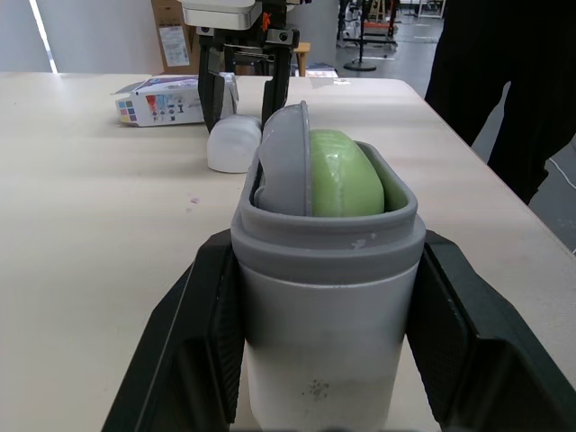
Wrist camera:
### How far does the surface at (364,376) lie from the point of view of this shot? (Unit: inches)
3.1 in.

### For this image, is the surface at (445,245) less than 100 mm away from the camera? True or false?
True.

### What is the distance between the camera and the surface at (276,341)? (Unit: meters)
0.075 m.

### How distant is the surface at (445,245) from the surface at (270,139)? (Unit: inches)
1.8 in.

